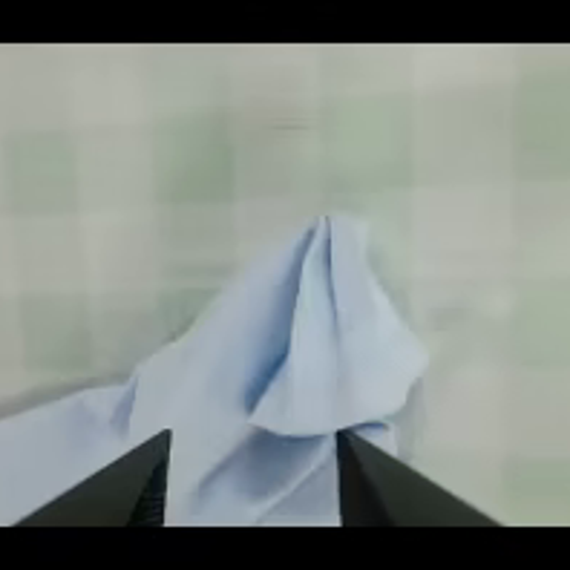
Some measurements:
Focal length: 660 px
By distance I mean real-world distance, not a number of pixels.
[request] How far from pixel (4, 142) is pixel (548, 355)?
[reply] 28.0 cm
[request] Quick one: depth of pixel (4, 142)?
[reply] 33.3 cm
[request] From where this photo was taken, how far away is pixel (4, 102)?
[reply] 33.0 cm
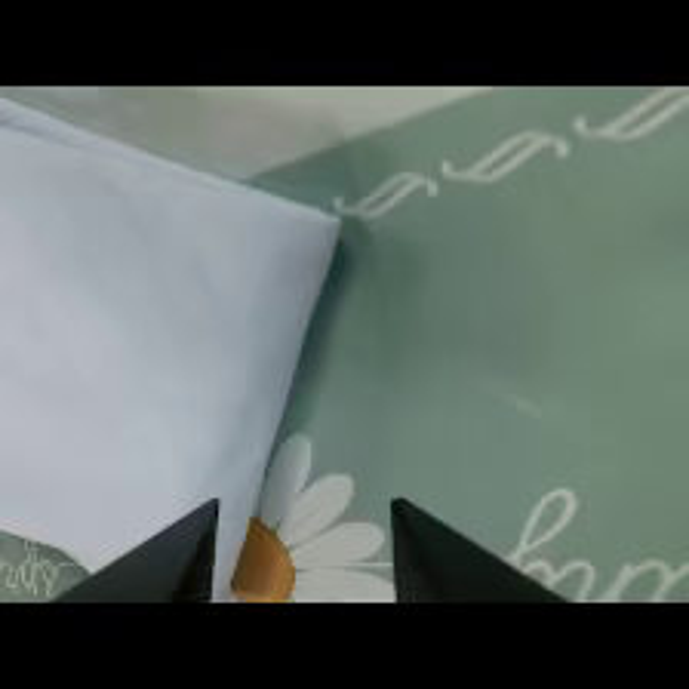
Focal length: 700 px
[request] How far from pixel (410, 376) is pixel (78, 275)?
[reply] 13.0 cm
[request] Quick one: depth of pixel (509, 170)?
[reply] 19.0 cm
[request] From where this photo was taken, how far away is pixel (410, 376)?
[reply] 21.8 cm
